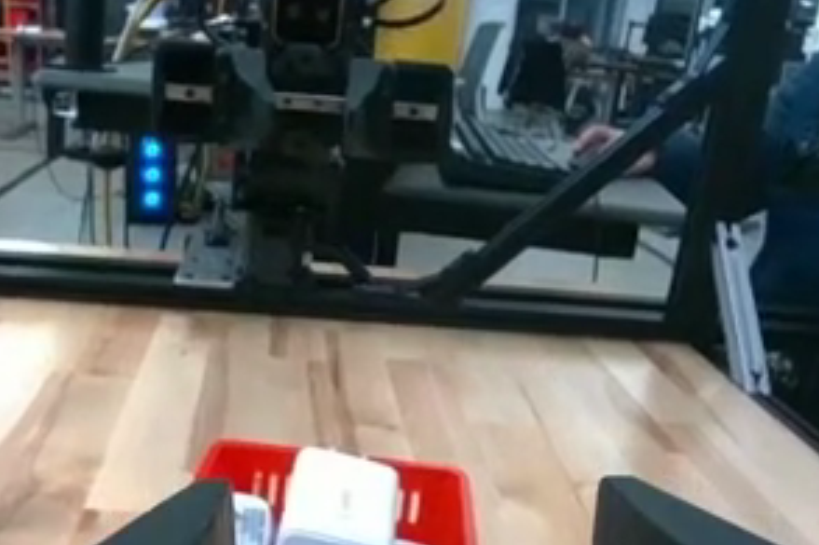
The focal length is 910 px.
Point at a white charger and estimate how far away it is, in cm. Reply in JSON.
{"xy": [339, 521], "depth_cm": 29.9}
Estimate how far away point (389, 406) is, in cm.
59.2
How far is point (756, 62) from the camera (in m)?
0.695
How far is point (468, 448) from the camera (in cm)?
54.3
